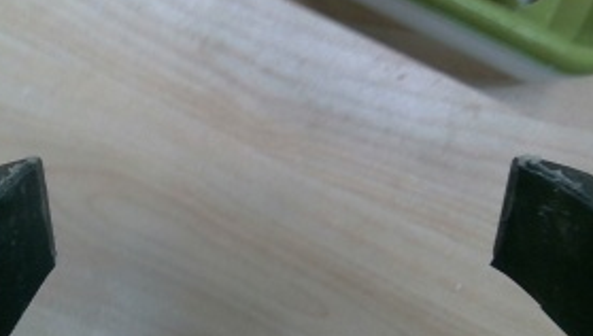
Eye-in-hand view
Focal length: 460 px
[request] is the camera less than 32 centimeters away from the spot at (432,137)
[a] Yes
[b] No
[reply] a
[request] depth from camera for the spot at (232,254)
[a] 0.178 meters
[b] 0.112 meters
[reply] a
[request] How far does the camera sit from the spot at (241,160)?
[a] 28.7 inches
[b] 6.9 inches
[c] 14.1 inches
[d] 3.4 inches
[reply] b
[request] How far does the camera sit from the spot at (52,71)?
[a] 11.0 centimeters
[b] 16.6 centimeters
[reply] b
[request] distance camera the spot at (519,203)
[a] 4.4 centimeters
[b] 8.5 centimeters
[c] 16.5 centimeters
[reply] b
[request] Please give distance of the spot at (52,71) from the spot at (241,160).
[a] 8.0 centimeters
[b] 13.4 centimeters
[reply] a
